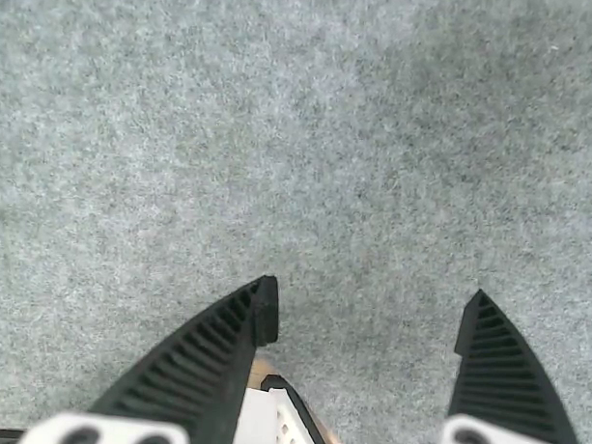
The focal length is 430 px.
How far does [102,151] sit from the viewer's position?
0.747 ft

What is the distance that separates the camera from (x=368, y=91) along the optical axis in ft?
0.721

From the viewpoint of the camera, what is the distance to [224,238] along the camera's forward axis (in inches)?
9.47

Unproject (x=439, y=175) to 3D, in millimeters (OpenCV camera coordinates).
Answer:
(77, -25, 231)

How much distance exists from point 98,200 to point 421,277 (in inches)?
7.14

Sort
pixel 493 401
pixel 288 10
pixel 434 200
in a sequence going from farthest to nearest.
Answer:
pixel 434 200 > pixel 288 10 > pixel 493 401

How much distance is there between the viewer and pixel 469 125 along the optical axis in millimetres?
225

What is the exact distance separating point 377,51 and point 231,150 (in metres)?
0.089

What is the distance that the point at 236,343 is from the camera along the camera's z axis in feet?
0.329

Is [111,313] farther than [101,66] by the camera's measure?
Yes

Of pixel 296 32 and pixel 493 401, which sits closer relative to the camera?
pixel 493 401

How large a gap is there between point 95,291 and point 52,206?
5.2 cm

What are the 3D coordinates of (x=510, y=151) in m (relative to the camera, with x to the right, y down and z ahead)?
(0.114, -0.038, 0.229)

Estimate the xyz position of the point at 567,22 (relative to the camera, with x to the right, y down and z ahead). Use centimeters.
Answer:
(13.4, -9.8, 21.1)

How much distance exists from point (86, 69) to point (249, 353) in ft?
0.586

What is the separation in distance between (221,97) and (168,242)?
83 mm

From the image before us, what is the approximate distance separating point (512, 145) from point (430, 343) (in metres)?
0.121

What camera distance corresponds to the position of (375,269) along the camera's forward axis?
0.245 meters

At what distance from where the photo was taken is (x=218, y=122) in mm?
224

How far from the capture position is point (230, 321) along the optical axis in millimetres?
108

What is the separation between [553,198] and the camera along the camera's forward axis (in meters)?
0.236

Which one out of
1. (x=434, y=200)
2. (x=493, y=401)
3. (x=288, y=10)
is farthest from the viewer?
(x=434, y=200)

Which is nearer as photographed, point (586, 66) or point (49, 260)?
point (586, 66)
